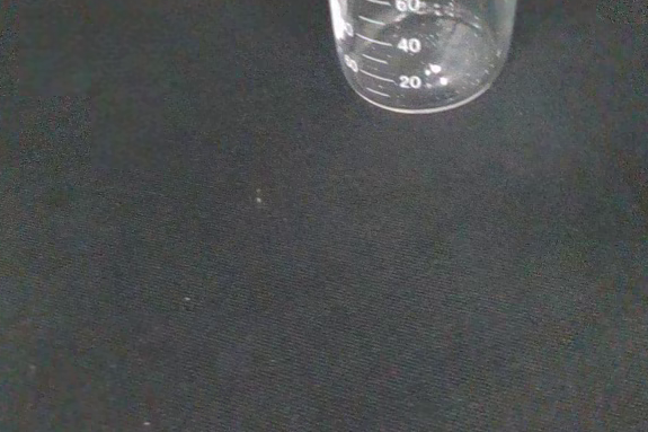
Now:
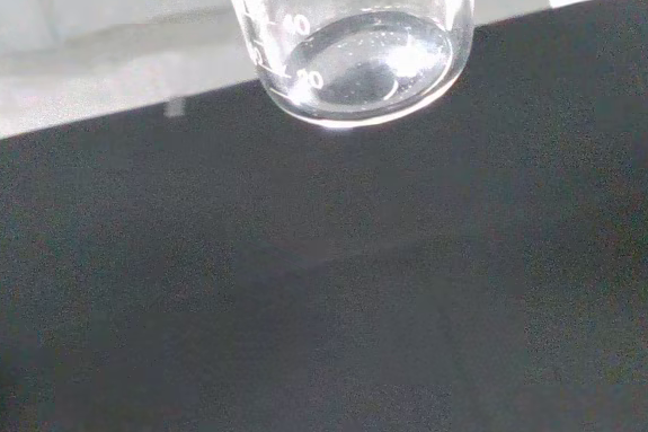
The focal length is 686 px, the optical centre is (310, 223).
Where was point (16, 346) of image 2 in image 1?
out of view
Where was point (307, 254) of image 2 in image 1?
out of view
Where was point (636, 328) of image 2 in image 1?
out of view
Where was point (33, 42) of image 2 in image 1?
out of view
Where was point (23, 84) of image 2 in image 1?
out of view
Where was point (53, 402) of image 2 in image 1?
out of view
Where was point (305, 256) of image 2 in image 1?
out of view
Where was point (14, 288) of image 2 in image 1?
out of view
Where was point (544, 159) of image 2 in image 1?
out of view
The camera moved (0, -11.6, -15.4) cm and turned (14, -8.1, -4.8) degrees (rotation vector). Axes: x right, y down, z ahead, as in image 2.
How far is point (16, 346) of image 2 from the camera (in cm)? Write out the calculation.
Match in image 1: out of view, so can't triangulate
Depth ≈ 49.6 cm
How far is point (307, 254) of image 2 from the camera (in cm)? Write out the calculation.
Match in image 1: out of view, so can't triangulate
Depth ≈ 51.3 cm
